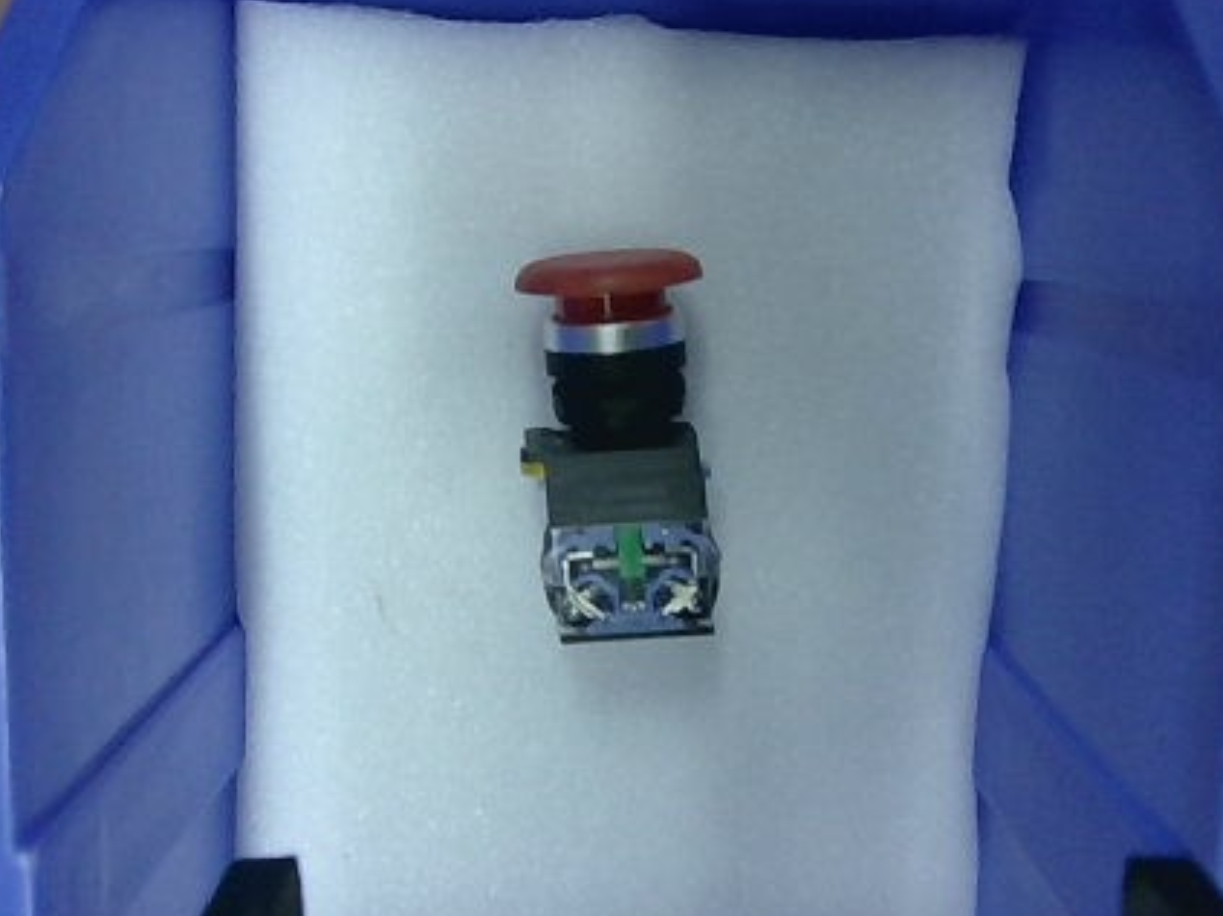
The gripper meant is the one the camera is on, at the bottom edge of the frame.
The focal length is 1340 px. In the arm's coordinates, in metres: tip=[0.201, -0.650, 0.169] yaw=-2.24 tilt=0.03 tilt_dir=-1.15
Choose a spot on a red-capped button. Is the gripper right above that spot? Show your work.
Red-capped button: at (602, 284)
Where the gripper would land: (678, 633)
Gap right in the picture ≈ -0.014 m
Gap up in the picture ≈ 0.072 m
Picture right, in the arm's axes = (cos(yaw), sin(yaw)) = (cos(-2.24), sin(-2.24)) = (-0.620, -0.784)
Picture up, in the arm's axes = (-sin(yaw), cos(yaw)) = (0.784, -0.620)
Move = gap right × picture right + gap up × picture up = -0.014 × (-0.620, -0.784) + 0.072 × (0.784, -0.620) = (0.065, -0.034) m
Goal = tip + move = (0.201, -0.650) + (0.065, -0.034) = (0.266, -0.684) m
Distance to move = √(0.065² + (-0.034)²) = 0.073 m
Lined up (within 0.02 m)? 0.073 ≥ 0.02, so no
